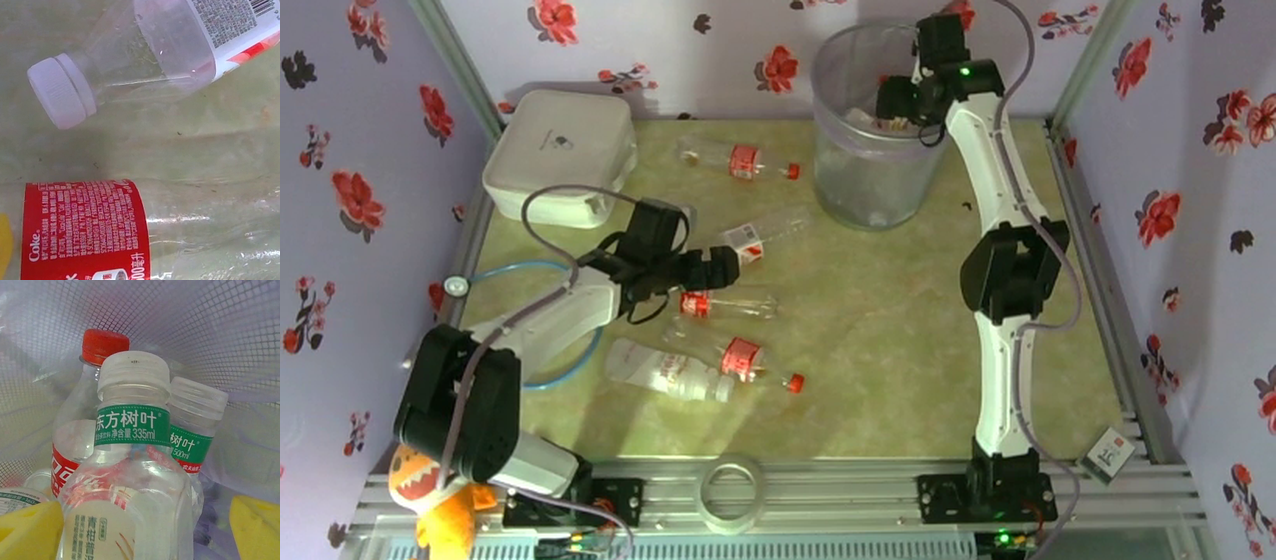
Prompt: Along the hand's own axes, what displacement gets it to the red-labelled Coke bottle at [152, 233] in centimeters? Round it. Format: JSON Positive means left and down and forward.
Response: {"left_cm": 1, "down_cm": 3, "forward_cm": 2}

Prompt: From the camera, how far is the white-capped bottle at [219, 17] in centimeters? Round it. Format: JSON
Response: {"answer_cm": 15}

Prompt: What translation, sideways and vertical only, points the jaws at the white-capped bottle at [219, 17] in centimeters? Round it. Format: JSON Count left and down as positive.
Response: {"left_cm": -2, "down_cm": -4}

